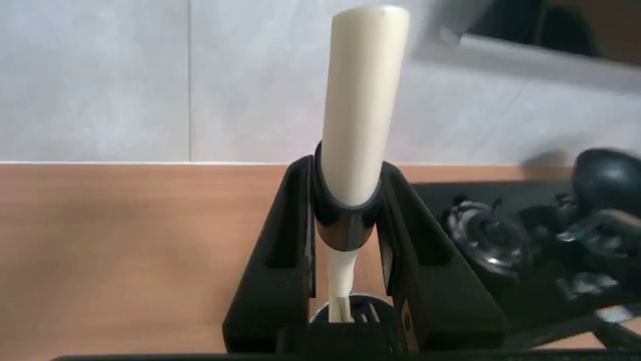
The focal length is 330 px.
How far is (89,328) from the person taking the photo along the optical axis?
1.381ft

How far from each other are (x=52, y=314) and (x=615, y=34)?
1.037 meters

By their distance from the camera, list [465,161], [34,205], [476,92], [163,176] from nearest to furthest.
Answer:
[34,205]
[163,176]
[476,92]
[465,161]

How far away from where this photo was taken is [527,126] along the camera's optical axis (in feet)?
3.115

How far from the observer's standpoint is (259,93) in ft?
2.040

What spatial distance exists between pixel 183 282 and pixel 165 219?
0.414ft

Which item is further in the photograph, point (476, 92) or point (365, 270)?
point (476, 92)

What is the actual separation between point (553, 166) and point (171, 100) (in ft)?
4.070

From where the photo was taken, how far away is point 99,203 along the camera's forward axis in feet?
1.789

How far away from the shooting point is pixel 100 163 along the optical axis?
1.963ft

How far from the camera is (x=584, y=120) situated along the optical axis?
994mm

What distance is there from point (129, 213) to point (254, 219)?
0.215m

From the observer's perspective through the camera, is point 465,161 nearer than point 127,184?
No

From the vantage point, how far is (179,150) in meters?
0.668

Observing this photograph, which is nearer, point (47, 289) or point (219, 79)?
point (47, 289)

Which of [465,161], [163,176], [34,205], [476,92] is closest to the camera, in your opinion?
[34,205]

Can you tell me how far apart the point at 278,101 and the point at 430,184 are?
472mm

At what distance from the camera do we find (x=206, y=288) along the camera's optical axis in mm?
507

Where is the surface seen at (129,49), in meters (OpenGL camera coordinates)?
(-0.296, 0.209, -0.497)

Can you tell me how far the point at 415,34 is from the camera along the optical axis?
0.600 m

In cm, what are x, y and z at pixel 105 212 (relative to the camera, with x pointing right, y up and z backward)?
(-36.0, -4.5, -53.8)

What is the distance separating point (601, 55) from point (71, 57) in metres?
0.969

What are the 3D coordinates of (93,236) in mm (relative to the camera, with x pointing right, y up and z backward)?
(-356, -80, -503)
